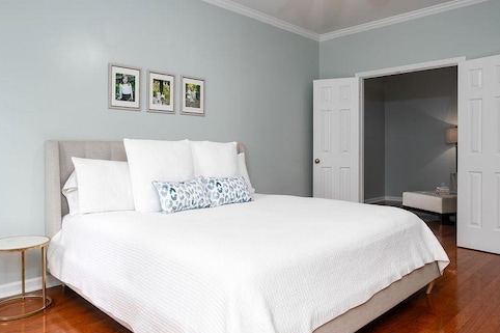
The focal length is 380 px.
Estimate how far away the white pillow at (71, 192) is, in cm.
281.4
